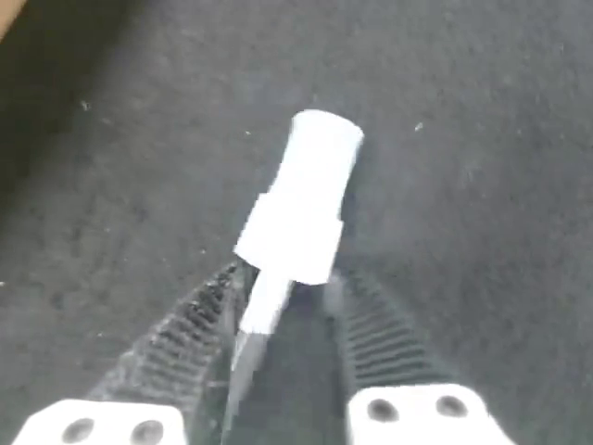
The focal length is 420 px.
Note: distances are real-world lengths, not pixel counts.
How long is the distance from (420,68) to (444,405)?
0.10 metres

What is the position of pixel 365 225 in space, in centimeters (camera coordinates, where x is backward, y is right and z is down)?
(-13.4, 2.4, 0.3)

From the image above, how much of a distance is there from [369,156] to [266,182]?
0.03 metres

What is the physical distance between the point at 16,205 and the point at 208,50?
0.07m

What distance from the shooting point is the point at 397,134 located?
135 mm

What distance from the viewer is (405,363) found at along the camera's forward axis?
89 millimetres

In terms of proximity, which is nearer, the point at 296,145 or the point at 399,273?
the point at 296,145

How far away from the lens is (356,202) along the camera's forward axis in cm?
13.3

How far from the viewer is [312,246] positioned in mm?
106

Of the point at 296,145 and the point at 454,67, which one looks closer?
the point at 296,145

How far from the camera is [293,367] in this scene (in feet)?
0.43

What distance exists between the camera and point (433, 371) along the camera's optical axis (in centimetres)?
8.7

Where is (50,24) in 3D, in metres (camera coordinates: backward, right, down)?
(-0.121, -0.069, -0.056)

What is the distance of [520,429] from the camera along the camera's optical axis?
0.462ft

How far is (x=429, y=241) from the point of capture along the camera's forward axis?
5.37 inches

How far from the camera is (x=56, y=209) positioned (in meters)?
0.12

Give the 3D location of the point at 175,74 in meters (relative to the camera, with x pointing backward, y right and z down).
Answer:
(-0.126, -0.034, -0.043)

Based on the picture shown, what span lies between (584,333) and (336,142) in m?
0.11

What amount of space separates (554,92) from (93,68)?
0.15 m
